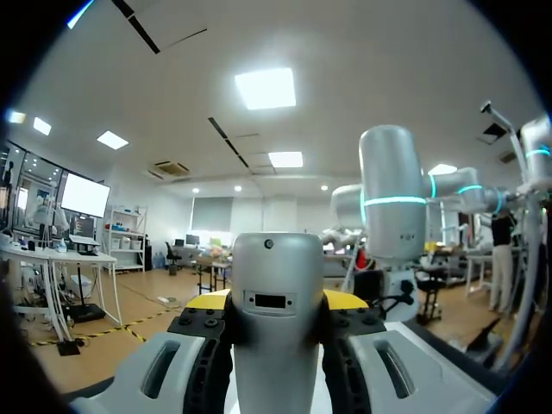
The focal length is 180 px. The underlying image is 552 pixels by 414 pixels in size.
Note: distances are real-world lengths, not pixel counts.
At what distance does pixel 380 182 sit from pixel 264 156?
336.9 centimetres

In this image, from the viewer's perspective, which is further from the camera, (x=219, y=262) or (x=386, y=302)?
(x=219, y=262)

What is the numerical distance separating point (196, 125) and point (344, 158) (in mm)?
2691

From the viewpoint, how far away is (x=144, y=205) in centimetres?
404.6

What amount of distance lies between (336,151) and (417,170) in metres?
3.149

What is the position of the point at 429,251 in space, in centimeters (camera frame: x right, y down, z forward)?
(373.4, 94.7, 336.5)

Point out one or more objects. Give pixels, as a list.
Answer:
- inspection probe [276,337]

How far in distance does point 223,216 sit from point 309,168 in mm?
2919

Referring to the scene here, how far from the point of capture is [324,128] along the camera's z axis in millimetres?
2430

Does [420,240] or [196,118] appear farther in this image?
[196,118]

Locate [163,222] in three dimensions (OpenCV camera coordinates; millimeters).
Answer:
(-3554, 261, 4746)

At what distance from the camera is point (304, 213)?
5152mm

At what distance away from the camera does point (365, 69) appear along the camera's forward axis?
49.87 inches

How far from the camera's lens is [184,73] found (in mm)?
1298

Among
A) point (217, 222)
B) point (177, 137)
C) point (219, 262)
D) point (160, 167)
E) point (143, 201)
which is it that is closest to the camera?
point (219, 262)

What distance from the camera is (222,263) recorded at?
82.69 inches

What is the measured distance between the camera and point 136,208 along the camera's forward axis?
378.1cm

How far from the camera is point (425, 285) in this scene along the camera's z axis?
1751 millimetres
